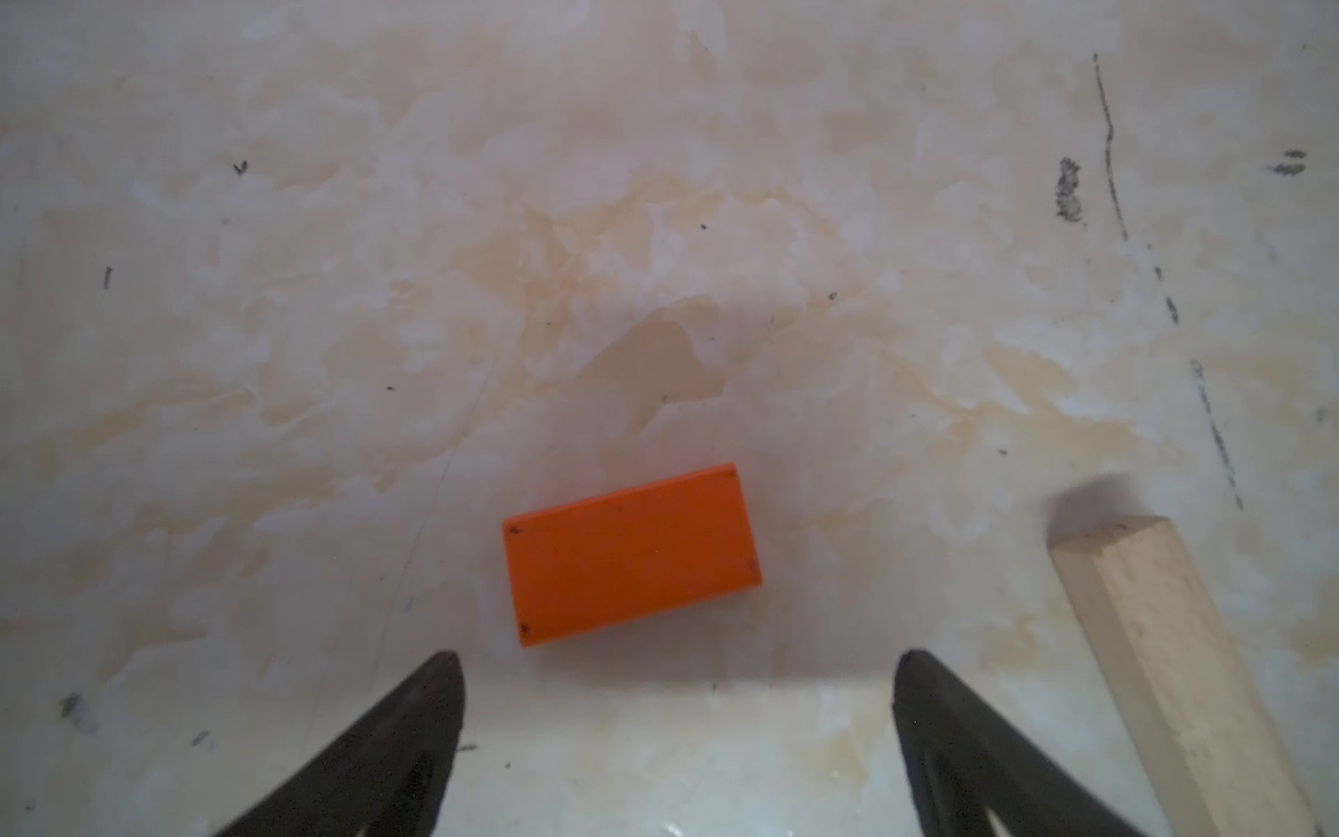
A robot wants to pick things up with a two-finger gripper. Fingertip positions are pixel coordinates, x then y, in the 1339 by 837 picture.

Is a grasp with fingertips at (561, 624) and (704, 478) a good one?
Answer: No

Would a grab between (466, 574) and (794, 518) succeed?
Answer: Yes

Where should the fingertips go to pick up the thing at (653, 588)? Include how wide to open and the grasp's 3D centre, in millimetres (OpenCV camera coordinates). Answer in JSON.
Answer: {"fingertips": [[614, 448], [656, 656]], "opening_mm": 52, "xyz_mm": [-11, 34, 127]}

